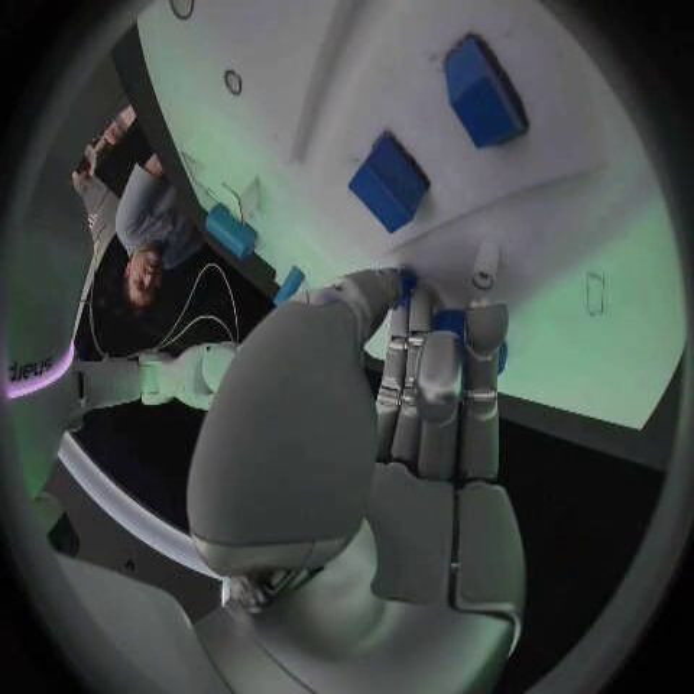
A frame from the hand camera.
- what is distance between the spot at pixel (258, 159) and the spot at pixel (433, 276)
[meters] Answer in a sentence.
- From the spot at pixel (258, 159) to the spot at pixel (433, 276) it is 0.126 metres.
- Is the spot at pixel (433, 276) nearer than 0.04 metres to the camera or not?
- no
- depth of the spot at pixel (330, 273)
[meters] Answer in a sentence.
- The distance from the camera to the spot at pixel (330, 273) is 0.175 metres.
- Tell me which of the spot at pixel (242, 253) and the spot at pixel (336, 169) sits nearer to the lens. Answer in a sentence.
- Looking at the spot at pixel (242, 253) and the spot at pixel (336, 169), what sits nearer the lens is the spot at pixel (336, 169).
